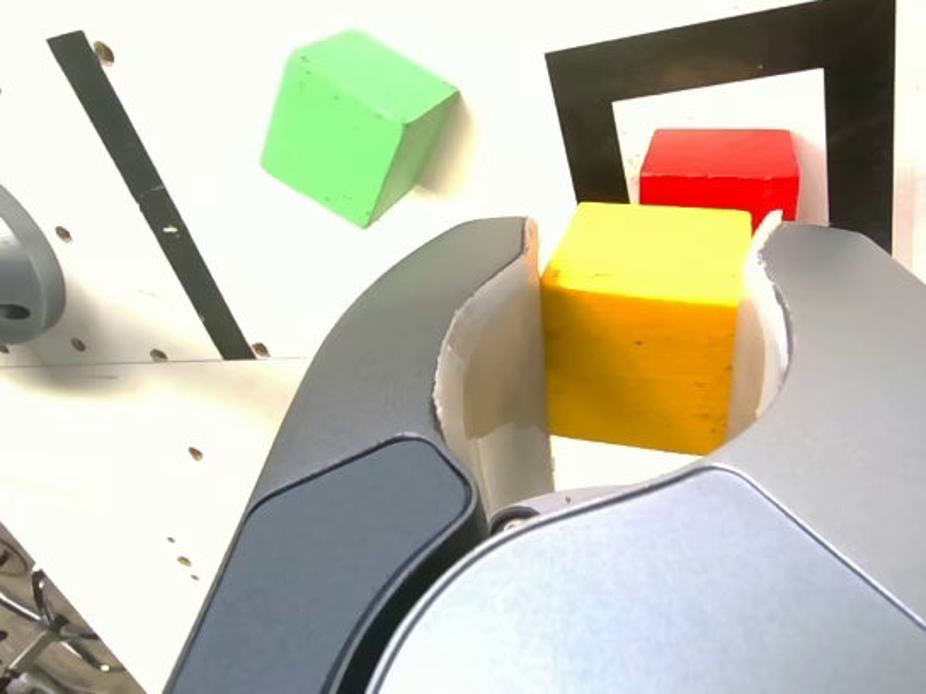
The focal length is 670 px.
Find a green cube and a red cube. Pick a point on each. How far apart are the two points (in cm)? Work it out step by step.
Green cube: pixel (351, 125), depth ~ 18.9 cm
Red cube: pixel (720, 176), depth ~ 17.1 cm
Offset in the image plane ~ 10.2 cm
Depth offset = 18.9 - 17.1 = 1.8 cm
Distance = sqrt(offset in the image plane**2 + depth offset**2) = sqrt(10.2**2 + 1.8**2) = 10.4 cm
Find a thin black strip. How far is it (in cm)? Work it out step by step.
Location: (154, 193)
Edges: (64, 35), (237, 359)
Span in the image = sqrt((237 - 64)**2 + (359 - 35)**2) = 367 px
Physical span ~ 14.9 cm
Depth = focal length * physical span / span in the image = 670 * 14.9 / 367 = 27.2 cm
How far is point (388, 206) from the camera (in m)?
0.214
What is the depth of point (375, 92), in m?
0.189
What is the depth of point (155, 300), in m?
0.308
